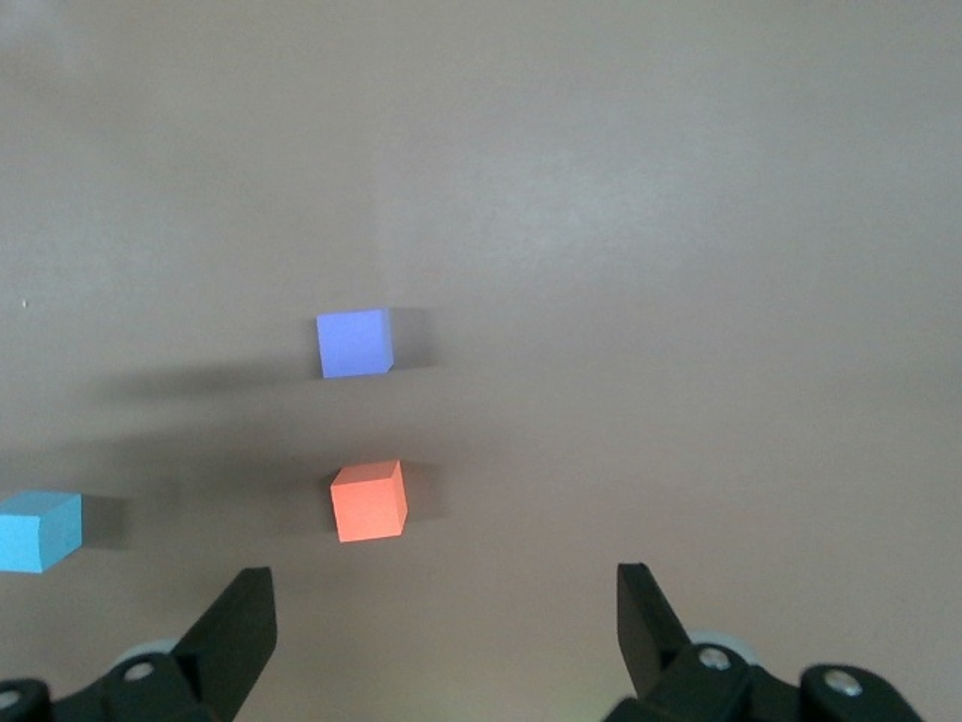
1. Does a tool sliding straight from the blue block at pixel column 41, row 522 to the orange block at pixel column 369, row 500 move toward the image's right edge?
Yes.
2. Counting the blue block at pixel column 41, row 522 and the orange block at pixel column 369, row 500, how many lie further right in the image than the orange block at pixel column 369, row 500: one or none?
None.
